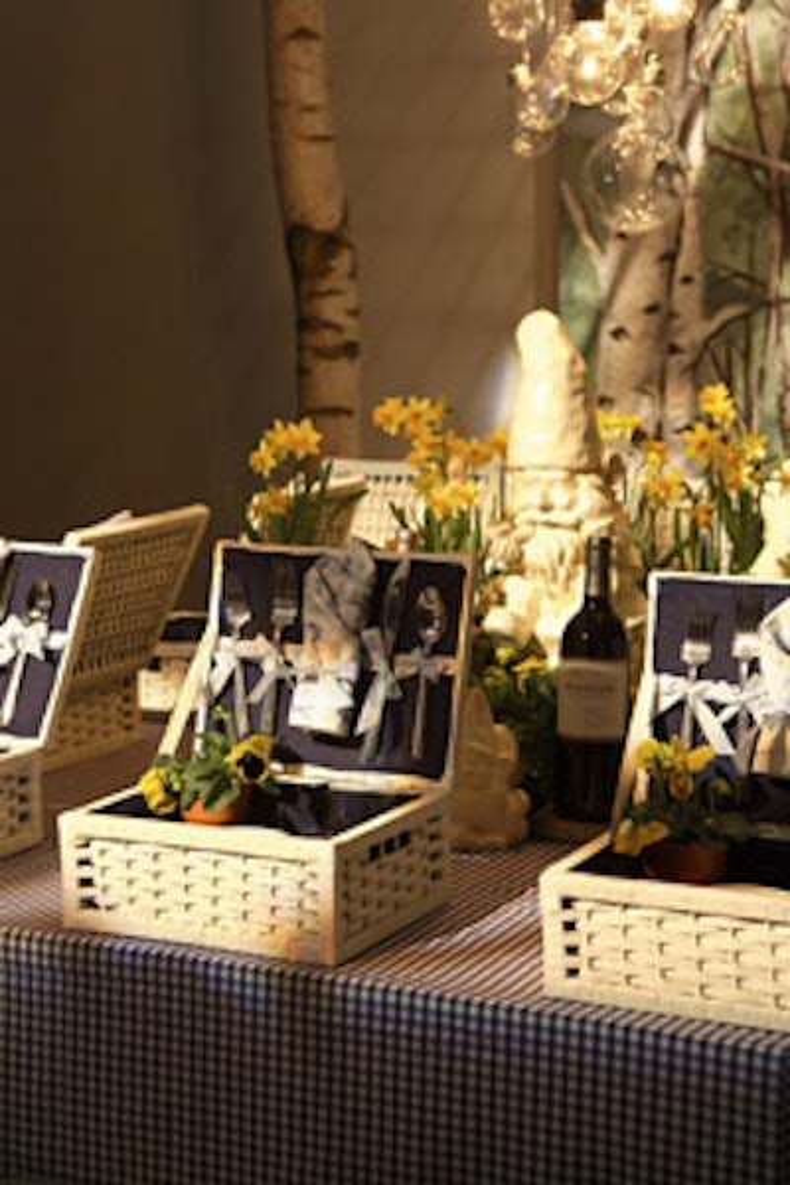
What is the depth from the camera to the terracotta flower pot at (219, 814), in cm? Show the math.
Edges: (183, 819), (251, 800)
Physical span parallel to the image plane ~ 7.5 cm
Span in pixels = sqrt((251 - 183)**2 + (819 - 800)**2) = 71 px
Focal length ~ 2240 px
Depth = focal length * physical span / span in pixels = 2240 * 7.5 / 71 = 236.6 cm
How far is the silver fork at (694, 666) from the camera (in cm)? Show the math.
Edges: (706, 615), (682, 739)
Physical span parallel to the image plane ~ 13.9 cm
Span in pixels = sqrt((706 - 682)**2 + (739 - 615)**2) = 126 px
Depth = focal length * physical span / span in pixels = 2240 * 13.9 / 126 = 247.1 cm
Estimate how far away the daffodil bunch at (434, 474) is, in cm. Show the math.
Edges: (429, 396), (429, 552)
Physical span parallel to the image plane ~ 22.0 cm
Span in pixels = 552 - 396 = 156 px
Depth = focal length * physical span / span in pixels = 2240 * 22.0 / 156 = 315.9 cm
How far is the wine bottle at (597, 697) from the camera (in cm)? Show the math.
Edges: (600, 536), (595, 824)
Physical span parallel to the image plane ~ 33.8 cm
Span in pixels = sqrt((600 - 595)**2 + (824 - 536)**2) = 288 px
Depth = focal length * physical span / span in pixels = 2240 * 33.8 / 288 = 262.9 cm
